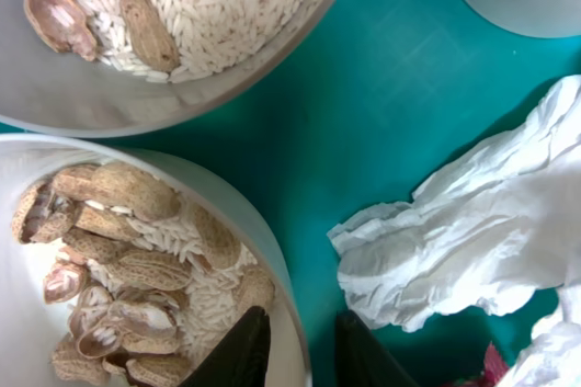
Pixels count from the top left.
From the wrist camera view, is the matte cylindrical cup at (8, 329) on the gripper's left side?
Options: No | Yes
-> Yes
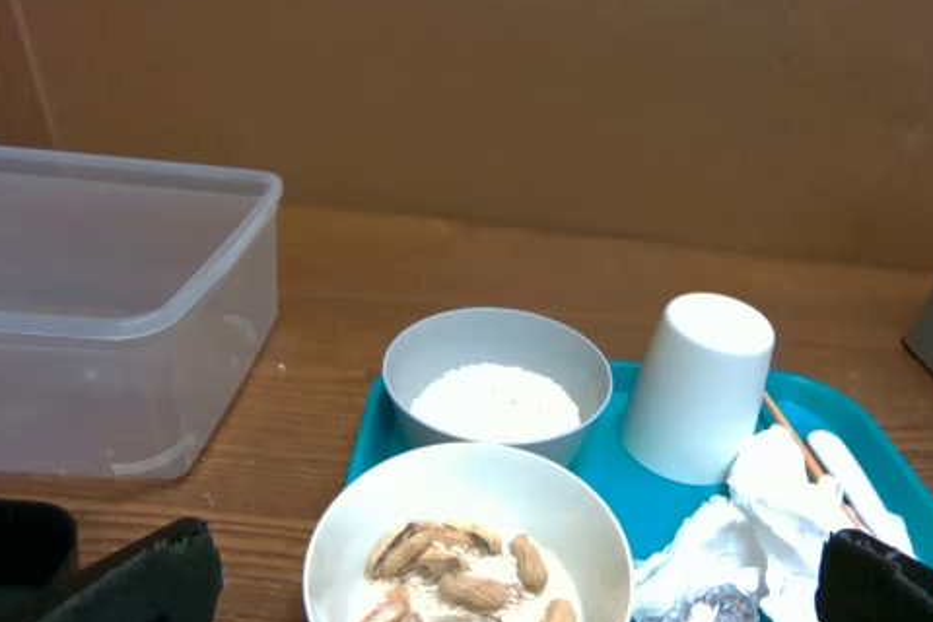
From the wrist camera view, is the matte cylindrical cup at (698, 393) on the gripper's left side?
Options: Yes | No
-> No
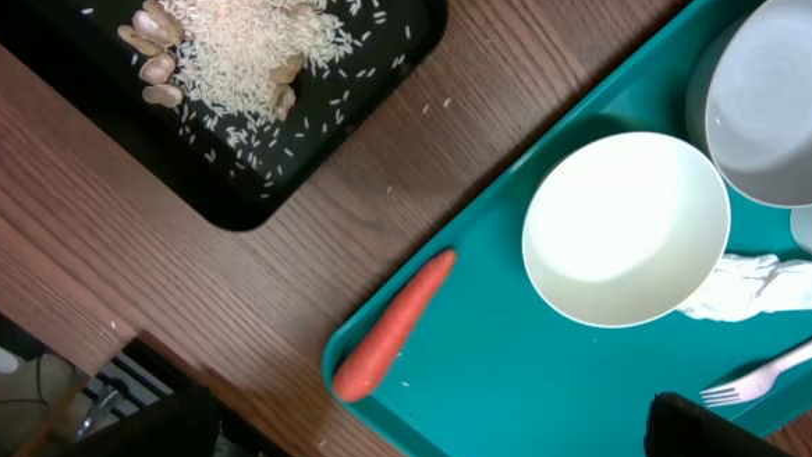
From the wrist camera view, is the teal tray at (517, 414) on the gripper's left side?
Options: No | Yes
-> No
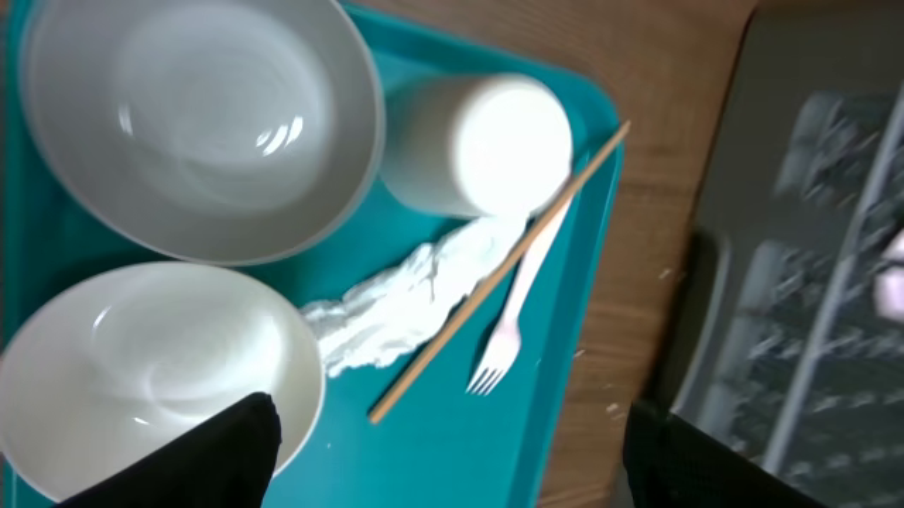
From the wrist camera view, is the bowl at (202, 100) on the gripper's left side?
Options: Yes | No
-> Yes
